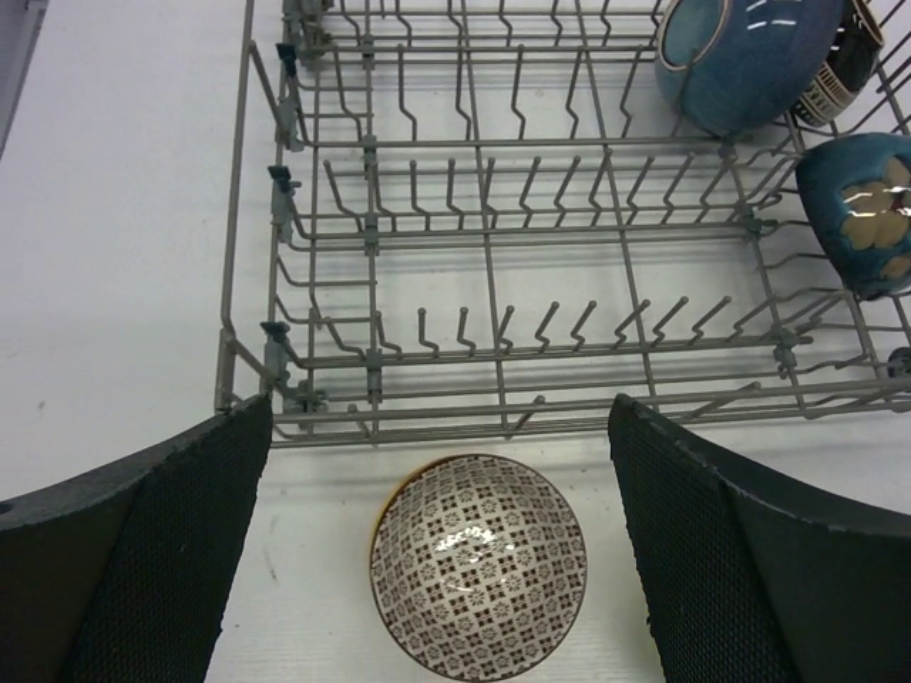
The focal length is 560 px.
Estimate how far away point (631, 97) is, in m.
0.516
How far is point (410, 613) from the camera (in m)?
0.308
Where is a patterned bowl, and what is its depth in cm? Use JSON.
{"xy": [480, 576], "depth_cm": 34.0}
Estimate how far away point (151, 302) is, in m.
0.437
